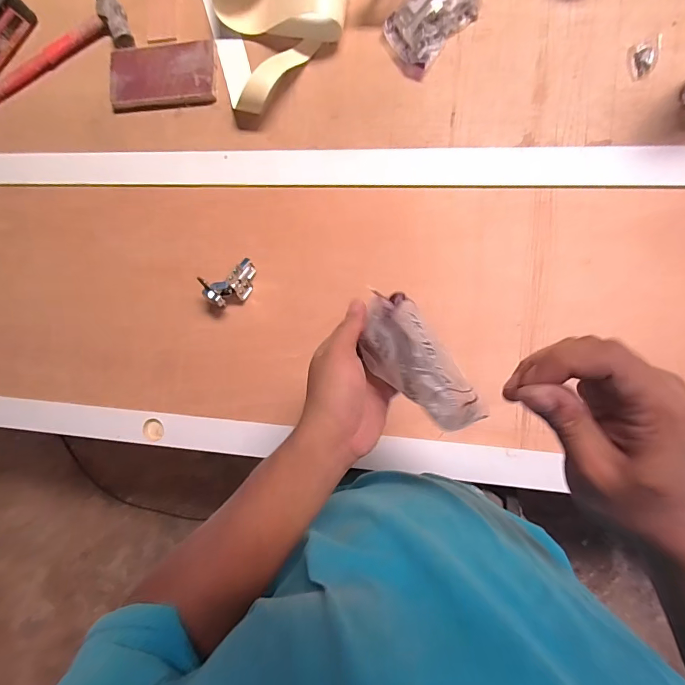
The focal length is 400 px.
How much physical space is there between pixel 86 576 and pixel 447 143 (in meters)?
1.925

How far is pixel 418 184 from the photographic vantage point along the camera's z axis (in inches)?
22.46

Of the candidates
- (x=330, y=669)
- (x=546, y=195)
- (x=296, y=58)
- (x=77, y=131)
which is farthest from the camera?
(x=77, y=131)

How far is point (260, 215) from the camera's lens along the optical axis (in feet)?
1.945

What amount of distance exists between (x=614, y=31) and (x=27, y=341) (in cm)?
100.1

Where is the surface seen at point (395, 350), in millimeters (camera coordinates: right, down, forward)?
(41, 6, 312)

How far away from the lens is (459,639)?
208 millimetres

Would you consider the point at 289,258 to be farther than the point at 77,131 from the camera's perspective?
No

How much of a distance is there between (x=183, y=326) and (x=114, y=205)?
8.48 inches

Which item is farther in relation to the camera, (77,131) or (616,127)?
(77,131)

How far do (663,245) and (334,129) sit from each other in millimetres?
463

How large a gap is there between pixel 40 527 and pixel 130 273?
4.982 ft

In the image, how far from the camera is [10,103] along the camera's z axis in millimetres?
673

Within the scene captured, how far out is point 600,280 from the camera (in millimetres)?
525

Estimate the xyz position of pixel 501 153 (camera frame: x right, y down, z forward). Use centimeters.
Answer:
(21.3, -25.4, 54.1)

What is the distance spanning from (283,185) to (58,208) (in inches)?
14.44

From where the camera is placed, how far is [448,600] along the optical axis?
0.233 metres

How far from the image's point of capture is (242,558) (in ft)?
0.997

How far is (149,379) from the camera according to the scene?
0.635 m

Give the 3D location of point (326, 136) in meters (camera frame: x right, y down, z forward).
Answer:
(-0.023, -0.304, 0.596)

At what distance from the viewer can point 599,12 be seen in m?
0.550

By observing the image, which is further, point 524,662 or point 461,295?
point 461,295

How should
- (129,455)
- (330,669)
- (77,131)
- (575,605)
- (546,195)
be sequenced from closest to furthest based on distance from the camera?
(330,669)
(575,605)
(546,195)
(77,131)
(129,455)
